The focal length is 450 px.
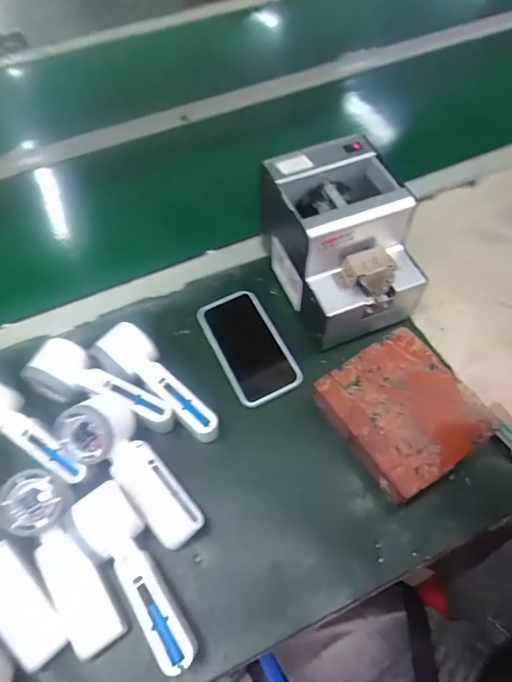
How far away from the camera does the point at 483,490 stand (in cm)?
45.5

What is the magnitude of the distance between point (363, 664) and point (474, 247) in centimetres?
52.5

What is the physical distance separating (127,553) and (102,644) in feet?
0.238

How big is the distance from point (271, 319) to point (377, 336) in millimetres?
130

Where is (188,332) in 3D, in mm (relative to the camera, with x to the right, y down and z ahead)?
(-83, -11, 557)

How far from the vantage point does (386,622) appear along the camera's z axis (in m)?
0.541

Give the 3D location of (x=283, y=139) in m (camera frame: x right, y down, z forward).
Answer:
(0.057, -0.416, 0.936)

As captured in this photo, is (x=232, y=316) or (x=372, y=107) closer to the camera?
(x=232, y=316)

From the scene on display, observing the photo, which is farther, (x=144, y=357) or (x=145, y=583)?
(x=144, y=357)

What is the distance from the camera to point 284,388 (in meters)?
0.504

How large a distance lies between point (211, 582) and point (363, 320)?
1.014 feet

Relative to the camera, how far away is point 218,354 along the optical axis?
1.759ft

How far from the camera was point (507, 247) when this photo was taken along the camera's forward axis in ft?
1.971

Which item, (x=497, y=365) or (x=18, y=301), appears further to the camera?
(x=18, y=301)

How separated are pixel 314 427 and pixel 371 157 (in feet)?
0.985

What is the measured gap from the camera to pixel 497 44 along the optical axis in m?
0.962

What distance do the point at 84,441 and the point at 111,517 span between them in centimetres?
7.5

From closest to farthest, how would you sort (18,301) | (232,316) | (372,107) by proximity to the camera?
(232,316) < (18,301) < (372,107)

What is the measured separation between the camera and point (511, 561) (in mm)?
554

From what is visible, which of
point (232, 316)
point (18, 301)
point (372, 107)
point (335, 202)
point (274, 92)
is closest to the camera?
point (335, 202)

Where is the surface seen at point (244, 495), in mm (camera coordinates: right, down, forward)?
(-12, 157, 460)

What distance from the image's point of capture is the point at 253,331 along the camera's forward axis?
54.8 cm

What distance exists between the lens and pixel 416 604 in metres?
0.564
